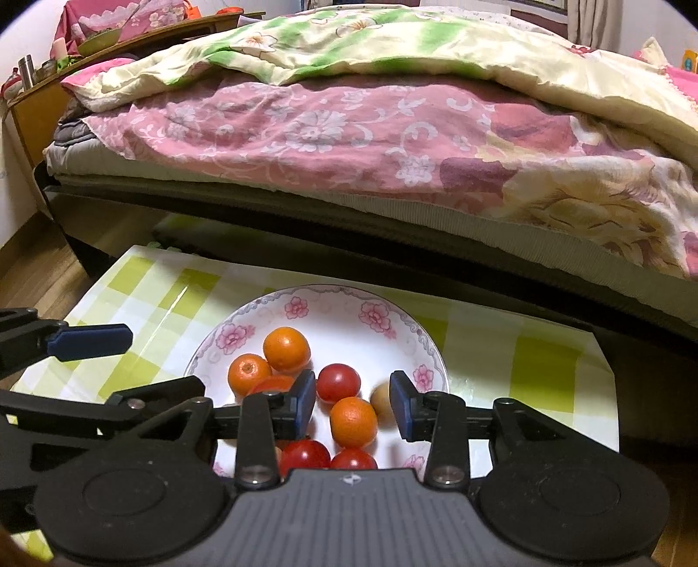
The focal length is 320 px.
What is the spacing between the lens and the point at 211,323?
27.6 centimetres

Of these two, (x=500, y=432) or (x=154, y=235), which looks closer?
(x=500, y=432)

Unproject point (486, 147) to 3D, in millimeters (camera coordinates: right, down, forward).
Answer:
(79, -92, 163)

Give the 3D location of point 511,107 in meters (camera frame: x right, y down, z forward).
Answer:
(0.104, -0.128, 0.165)

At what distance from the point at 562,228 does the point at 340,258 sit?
6.72 inches

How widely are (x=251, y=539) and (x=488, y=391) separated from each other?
209 millimetres

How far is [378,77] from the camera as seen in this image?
200 mm

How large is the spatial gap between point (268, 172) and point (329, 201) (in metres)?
0.052

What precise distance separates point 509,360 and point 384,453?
4.58 inches

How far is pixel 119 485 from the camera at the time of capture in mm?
43

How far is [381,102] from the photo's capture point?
0.189 m

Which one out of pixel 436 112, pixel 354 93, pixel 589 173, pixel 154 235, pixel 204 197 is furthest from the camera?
pixel 154 235

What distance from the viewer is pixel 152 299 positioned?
301 millimetres

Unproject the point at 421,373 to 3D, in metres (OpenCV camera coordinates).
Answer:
(0.045, 0.046, 0.207)

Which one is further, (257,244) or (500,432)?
(257,244)

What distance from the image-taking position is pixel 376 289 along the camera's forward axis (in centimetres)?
25.7

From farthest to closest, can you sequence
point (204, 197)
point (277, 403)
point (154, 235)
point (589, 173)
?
point (154, 235)
point (204, 197)
point (589, 173)
point (277, 403)

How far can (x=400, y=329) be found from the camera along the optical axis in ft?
0.737

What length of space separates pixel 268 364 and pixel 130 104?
0.406 m

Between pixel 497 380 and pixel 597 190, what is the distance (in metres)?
0.147

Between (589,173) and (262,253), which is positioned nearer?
(589,173)

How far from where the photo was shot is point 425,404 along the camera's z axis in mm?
101

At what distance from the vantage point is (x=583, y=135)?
0.150m
